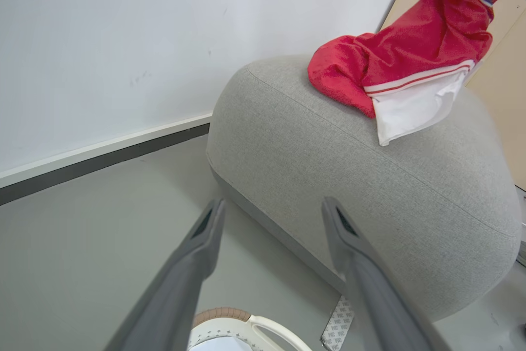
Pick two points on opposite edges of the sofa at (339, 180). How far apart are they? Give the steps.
Real size ~ 54.0 cm
Endpoints: (206, 153), (521, 218)
Size in the image = sqrt((521 - 206)**2 + (218 - 153)**2) = 322 px
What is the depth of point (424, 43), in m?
0.328
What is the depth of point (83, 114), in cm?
45.7
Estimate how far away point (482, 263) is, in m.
0.304
